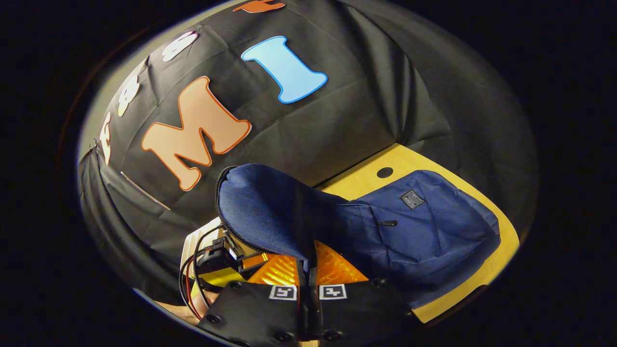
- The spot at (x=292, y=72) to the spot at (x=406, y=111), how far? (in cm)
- About 41.9 centimetres apart.
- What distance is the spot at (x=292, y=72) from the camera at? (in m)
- 0.358 metres.
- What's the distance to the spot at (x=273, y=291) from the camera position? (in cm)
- Looks like 5.7 centimetres.
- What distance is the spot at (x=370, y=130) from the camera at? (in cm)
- The camera is 47.2 centimetres from the spot at (x=370, y=130).
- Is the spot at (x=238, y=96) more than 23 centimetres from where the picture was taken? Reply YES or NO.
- YES
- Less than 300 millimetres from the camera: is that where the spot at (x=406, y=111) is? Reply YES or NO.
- NO
